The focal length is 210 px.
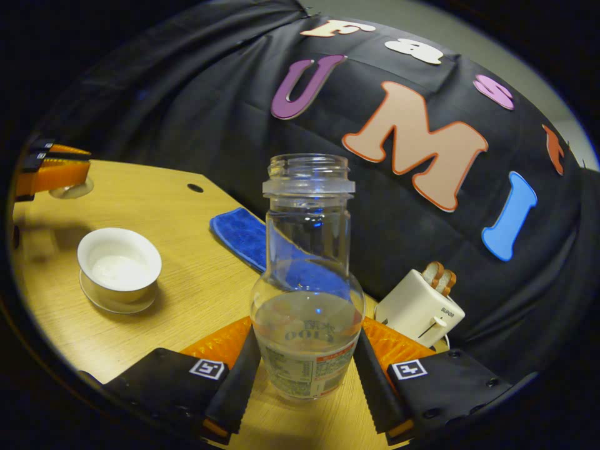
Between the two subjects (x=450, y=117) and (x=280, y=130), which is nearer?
(x=450, y=117)

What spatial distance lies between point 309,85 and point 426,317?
638 millimetres

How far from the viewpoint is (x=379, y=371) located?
0.188 ft

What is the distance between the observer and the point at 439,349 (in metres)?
0.32

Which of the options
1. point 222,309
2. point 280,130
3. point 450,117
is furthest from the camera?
point 280,130

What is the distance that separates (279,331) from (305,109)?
1.737 ft

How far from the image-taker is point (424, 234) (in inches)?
15.71

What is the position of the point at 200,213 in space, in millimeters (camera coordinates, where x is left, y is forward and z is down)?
(224, 411, -31)

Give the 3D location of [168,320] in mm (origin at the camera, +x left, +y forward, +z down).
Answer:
(135, 146, 107)

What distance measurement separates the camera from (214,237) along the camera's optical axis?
35.4 centimetres

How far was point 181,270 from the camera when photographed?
228 millimetres

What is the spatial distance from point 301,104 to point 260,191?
0.30 m

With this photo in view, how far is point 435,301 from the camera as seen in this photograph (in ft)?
0.77

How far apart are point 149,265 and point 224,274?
0.479 feet

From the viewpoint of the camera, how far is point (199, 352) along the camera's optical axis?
7.2 centimetres

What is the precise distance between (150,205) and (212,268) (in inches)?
8.27

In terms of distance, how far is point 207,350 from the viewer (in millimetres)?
75

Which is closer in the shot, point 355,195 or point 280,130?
point 355,195

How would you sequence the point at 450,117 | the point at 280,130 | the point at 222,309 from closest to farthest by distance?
1. the point at 222,309
2. the point at 450,117
3. the point at 280,130

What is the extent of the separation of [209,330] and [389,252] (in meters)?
0.41

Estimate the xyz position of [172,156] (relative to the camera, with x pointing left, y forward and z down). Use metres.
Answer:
(0.452, 0.562, -0.276)

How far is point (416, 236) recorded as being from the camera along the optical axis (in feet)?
1.33
